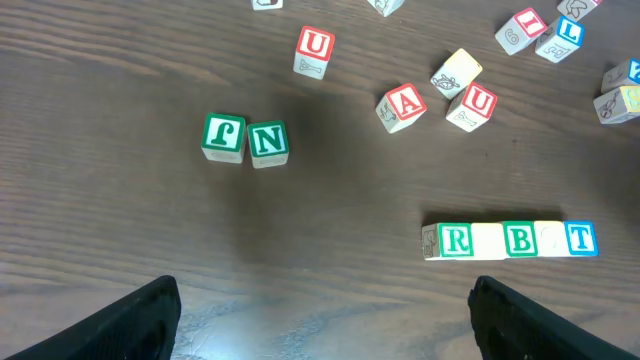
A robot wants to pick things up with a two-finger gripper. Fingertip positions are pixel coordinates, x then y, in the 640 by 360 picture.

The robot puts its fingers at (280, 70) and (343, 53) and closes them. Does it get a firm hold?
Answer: Yes

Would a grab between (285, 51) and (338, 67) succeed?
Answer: Yes

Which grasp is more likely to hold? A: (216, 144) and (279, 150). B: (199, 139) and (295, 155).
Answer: B

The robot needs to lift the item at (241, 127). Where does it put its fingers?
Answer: [[244, 177], [252, 119]]

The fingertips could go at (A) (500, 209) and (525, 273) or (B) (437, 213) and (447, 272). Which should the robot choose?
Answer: A

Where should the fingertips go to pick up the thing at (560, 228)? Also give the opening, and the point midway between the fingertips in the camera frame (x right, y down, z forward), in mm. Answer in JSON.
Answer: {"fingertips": [[496, 212], [505, 269]], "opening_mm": 51, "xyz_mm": [162, 55, 294]}

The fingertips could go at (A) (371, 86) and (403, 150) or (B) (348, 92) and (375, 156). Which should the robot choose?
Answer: A

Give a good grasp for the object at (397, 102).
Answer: [[383, 83], [411, 144]]

